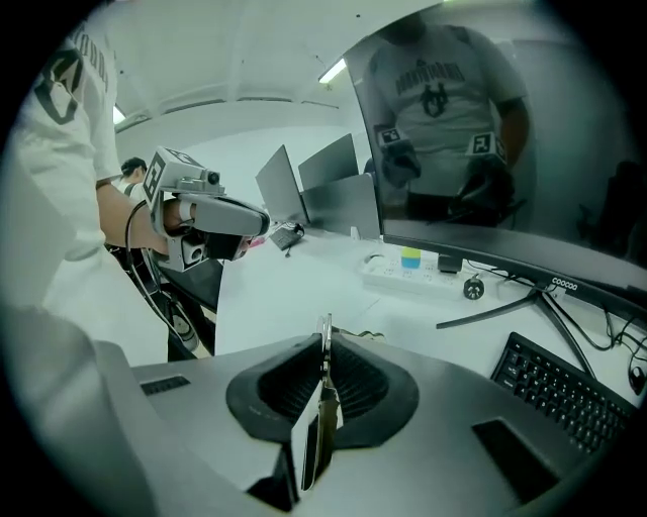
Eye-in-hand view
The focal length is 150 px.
Prompt: Does the spot at [457, 276] fall at a range of less than 0.62 m from the camera?
Response: Yes.

Prompt: Give me the depth of the white power strip at [409, 274].
Response: 0.305 m.

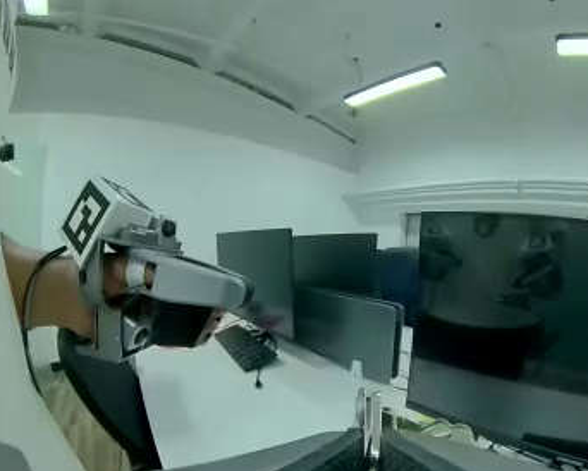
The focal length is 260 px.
Prompt: Does the spot at [353, 217] fall at a range of less than 2 m from the camera?
Response: No.

Prompt: Give me the depth of the spot at [226, 174].
Response: 3.411 m.

